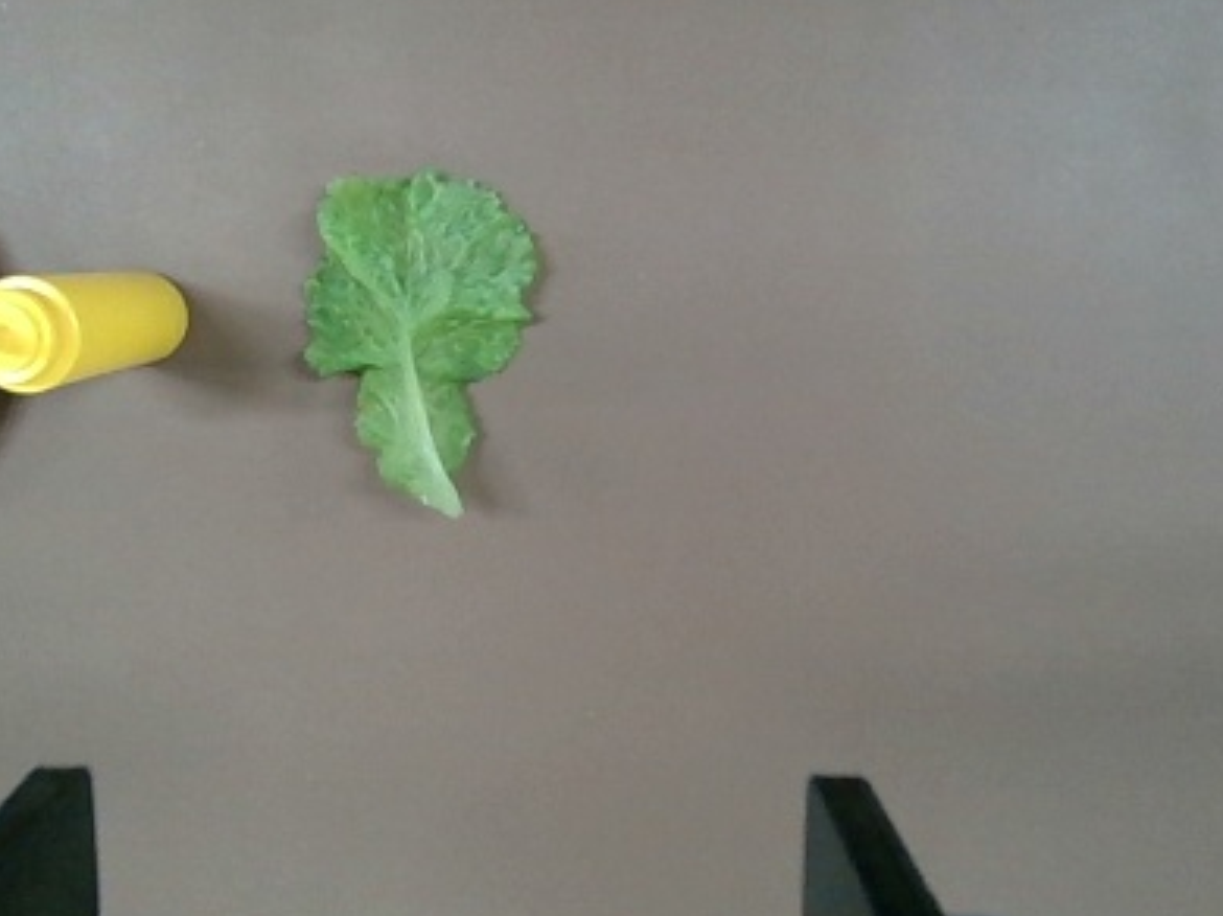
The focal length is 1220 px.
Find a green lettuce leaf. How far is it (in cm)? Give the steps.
Position in the image: (418, 287)
Edges: (361, 436), (455, 180)
Apparent size = sqrt((455 - 361)**2 + (436 - 180)**2) = 273 px
Real size ~ 13.6 cm
Distance = focal length * real size / apparent size = 1220 * 13.6 / 273 = 60.8 cm
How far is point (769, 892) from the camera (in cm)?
63.2
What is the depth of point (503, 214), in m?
0.606
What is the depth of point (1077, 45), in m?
0.590
